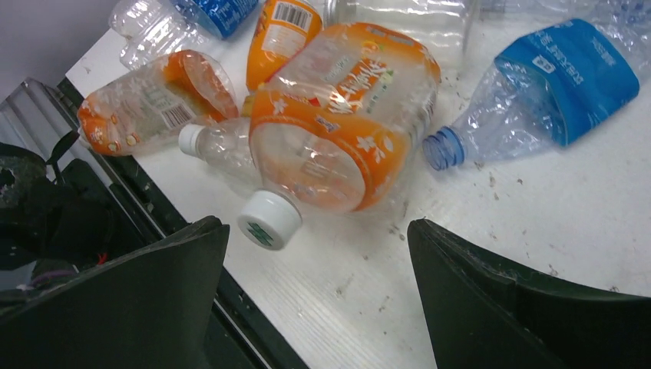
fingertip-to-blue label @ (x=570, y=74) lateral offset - right: 188 mm
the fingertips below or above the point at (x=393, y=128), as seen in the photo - below
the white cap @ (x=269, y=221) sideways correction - left: 24 mm
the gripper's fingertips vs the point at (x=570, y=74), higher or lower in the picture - lower
